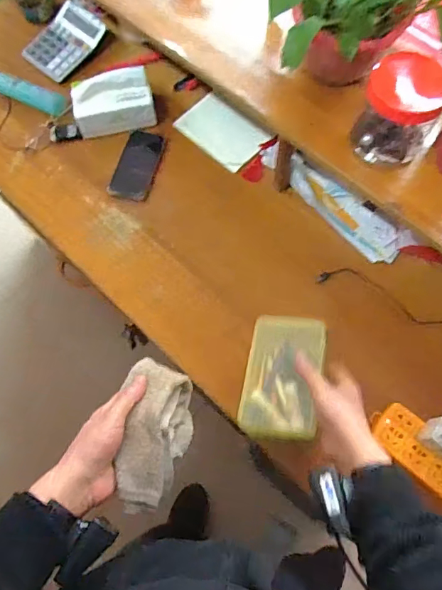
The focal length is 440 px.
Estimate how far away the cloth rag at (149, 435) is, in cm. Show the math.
Edges: (151, 357), (136, 513)
Physical size across the view: about 19.4 cm
Size in pixels = sqrt((151 - 136)^2 + (513 - 357)^2) = 157 px
Depth = focal length * physical size / size in pixels = 440 * 19.4 / 157 = 54.4 cm
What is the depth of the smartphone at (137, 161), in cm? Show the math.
Edges: (150, 132), (125, 199)
Physical size across the view: about 14.3 cm
Size in pixels = sqrt((150 - 125)^2 + (199 - 132)^2) = 72 px
Depth = focal length * physical size / size in pixels = 440 * 14.3 / 72 = 87.4 cm
